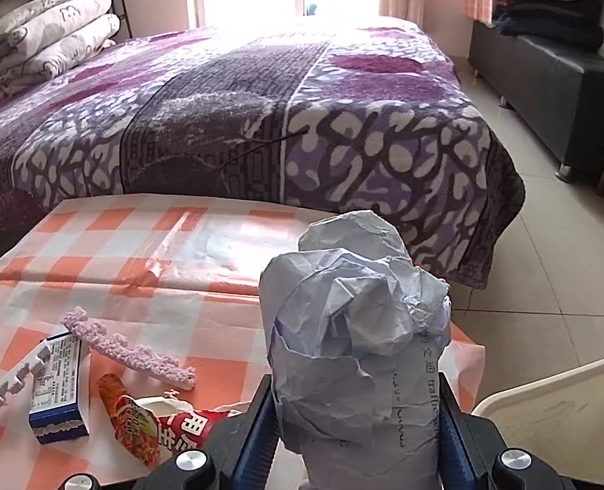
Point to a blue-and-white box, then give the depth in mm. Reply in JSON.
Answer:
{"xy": [55, 387], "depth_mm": 277}

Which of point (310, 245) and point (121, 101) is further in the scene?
point (121, 101)

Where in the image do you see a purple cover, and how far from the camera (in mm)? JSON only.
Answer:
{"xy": [234, 121], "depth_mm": 527}

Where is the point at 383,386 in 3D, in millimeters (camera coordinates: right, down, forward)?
(19, 33, 88)

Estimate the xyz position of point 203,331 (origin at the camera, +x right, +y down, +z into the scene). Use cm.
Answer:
(-8.7, 7.3, 33.2)

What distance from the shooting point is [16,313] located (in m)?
0.37

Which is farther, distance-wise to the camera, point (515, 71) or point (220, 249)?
point (515, 71)

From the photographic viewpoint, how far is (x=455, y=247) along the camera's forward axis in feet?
1.63

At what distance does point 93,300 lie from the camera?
0.37 metres

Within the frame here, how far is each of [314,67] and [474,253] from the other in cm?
46.1

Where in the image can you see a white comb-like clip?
(4,393)

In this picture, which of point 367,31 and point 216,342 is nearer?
point 216,342

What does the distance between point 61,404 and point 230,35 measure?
134.9cm

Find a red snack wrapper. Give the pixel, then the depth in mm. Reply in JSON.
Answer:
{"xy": [151, 425], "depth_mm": 216}

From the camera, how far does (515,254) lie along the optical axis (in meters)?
0.79

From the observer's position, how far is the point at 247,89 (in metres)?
0.60

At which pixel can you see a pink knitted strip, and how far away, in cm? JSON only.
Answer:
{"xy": [125, 348], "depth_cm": 31.8}

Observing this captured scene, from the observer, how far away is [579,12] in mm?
1170

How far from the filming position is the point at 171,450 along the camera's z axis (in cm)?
21.0

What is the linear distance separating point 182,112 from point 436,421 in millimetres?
575

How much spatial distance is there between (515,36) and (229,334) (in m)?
1.65

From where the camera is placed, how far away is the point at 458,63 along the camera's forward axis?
2.11m
